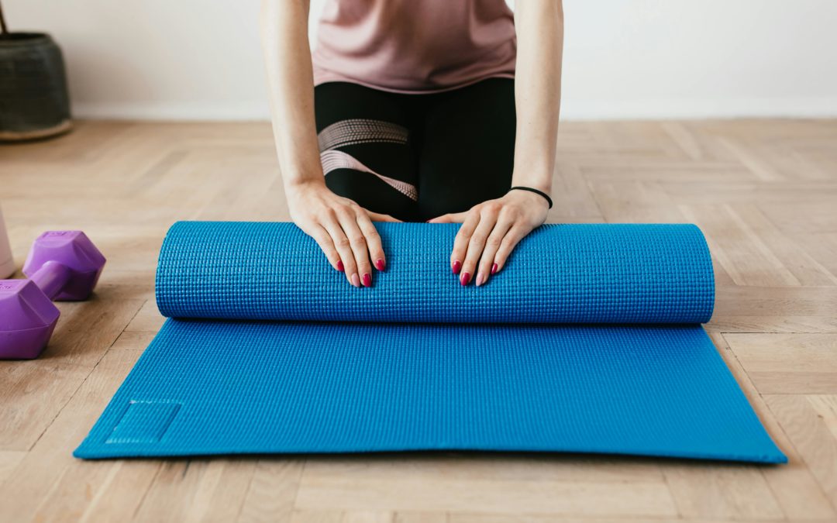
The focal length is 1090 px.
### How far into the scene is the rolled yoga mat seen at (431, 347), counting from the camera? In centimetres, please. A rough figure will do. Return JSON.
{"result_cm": 116}

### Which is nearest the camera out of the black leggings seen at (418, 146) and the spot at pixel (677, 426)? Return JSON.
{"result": "spot at pixel (677, 426)"}

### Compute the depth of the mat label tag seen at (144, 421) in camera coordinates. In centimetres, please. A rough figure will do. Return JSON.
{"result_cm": 105}

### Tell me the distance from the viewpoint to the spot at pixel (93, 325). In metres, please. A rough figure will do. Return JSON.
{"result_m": 1.25}

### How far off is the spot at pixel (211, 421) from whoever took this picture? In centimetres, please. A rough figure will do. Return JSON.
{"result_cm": 105}

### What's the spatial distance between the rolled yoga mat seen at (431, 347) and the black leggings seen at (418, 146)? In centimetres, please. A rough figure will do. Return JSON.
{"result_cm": 38}

